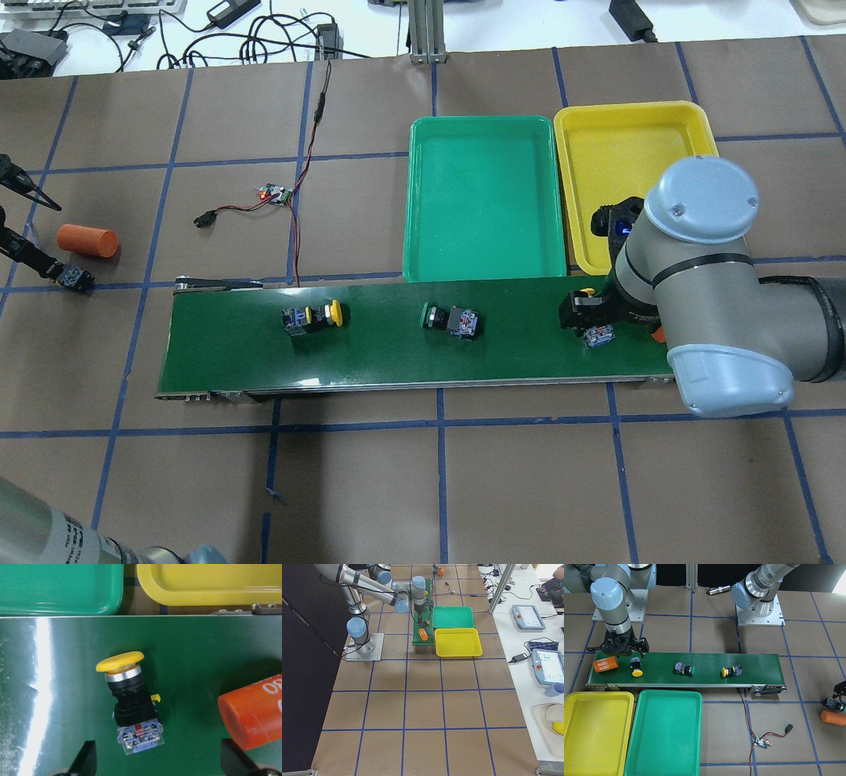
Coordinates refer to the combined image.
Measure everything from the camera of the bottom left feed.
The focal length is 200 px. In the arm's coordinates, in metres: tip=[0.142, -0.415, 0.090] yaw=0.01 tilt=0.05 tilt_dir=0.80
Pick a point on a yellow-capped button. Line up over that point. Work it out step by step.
Yellow-capped button: pixel (131, 701)
Where the gripper would land: (156, 743)
Offset right in the image ≈ -0.020 m
Offset up in the image ≈ 0.034 m
Image right, in the arm's axes = (cos(yaw), sin(yaw)) = (cos(0.01), sin(0.01)) = (1.000, 0.010)
Image up, in the arm's axes = (-sin(yaw), cos(yaw)) = (-0.010, 1.000)
Move = offset right * image right + offset up * image up = -0.020 * (1.000, 0.010) + 0.034 * (-0.010, 1.000) = (-0.020, 0.034) m
Target = tip + move = (0.142, -0.415) + (-0.020, 0.034) = (0.122, -0.381) m
Distance to move = sqrt((-0.020)^2 + 0.034^2) = 0.039 m
Lined up before the move (within 0.02 m)? 0.039 >= 0.02, so no
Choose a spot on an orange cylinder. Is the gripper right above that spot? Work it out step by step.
Orange cylinder: pixel (255, 714)
Where the gripper would land: (156, 743)
Offset right in the image ≈ 0.068 m
Offset up in the image ≈ 0.026 m
Image right, in the arm's axes = (cos(yaw), sin(yaw)) = (cos(0.01), sin(0.01)) = (1.000, 0.010)
Image up, in the arm's axes = (-sin(yaw), cos(yaw)) = (-0.010, 1.000)
Move = offset right * image right + offset up * image up = 0.068 * (1.000, 0.010) + 0.026 * (-0.010, 1.000) = (0.068, 0.027) m
Target = tip + move = (0.142, -0.415) + (0.068, 0.027) = (0.210, -0.388) m
Distance to move = sqrt(0.068^2 + 0.027^2) = 0.073 m
Lined up (within 0.02 m)? 0.073 >= 0.02, so no
